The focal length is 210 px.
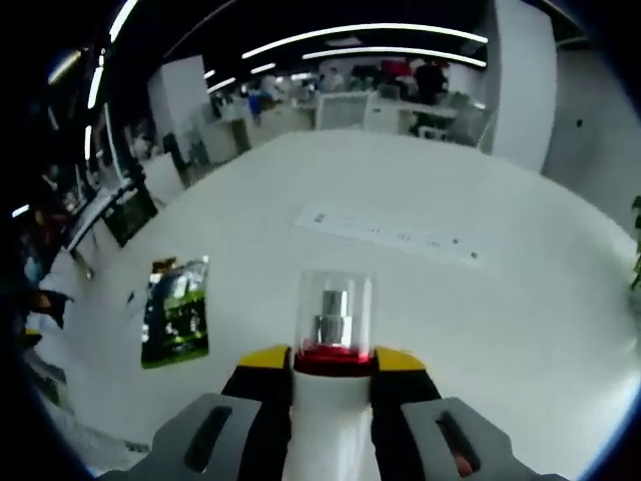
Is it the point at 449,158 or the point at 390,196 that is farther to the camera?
the point at 449,158

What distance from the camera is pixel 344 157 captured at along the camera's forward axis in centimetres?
51.6

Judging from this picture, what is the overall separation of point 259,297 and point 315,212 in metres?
0.166

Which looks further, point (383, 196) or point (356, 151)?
point (356, 151)

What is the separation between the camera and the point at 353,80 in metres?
3.229

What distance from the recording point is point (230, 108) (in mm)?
2381

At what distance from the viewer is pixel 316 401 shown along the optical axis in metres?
0.076

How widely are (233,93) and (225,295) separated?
4.776m

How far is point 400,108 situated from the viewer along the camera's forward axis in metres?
1.634

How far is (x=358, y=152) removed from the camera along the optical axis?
1.765ft

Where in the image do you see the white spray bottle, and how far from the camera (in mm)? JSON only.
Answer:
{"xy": [332, 402], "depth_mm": 76}

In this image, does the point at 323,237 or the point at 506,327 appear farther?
the point at 323,237

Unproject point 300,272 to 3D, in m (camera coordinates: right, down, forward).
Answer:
(-0.037, 0.026, 0.249)

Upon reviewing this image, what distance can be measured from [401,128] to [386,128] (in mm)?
300

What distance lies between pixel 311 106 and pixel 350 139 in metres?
1.790

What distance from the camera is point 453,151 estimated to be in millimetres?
551

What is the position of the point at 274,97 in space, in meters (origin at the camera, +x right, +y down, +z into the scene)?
(-0.768, -2.032, 2.221)

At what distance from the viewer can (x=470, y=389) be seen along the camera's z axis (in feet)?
0.421
